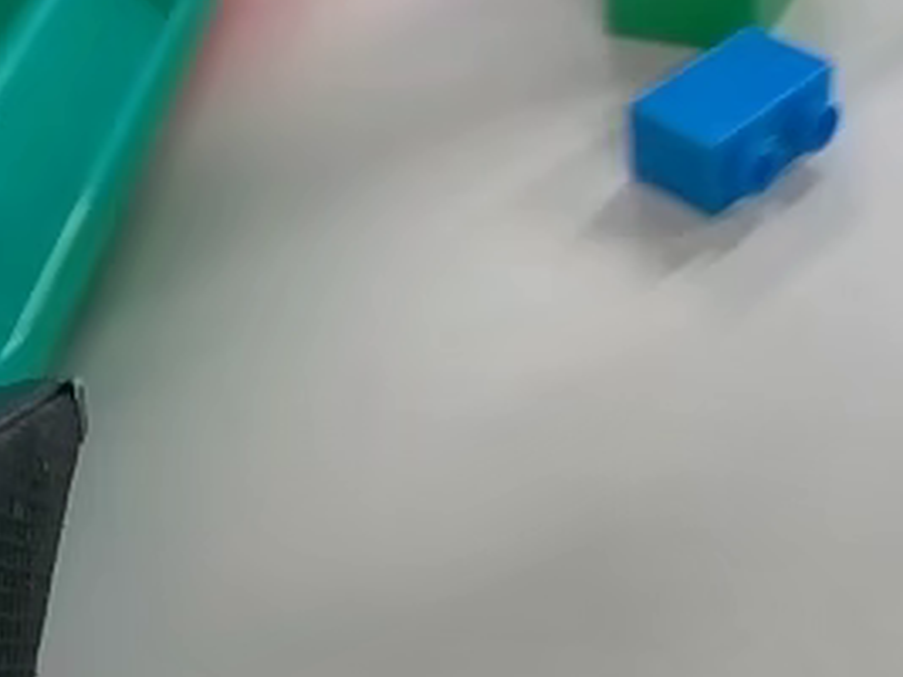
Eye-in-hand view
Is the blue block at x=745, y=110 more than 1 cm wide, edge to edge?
yep
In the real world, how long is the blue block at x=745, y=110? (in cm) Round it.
A ruler laid along the blue block at x=745, y=110 would read about 4 cm.
